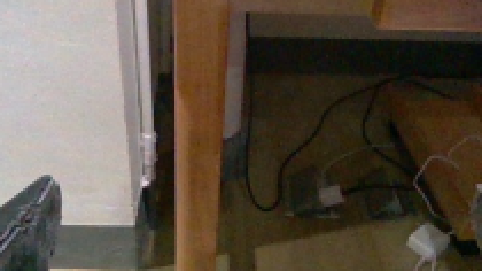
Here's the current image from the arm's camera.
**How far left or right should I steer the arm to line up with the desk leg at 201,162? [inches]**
left 0.9

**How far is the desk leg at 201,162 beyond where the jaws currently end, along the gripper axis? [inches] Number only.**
10.7

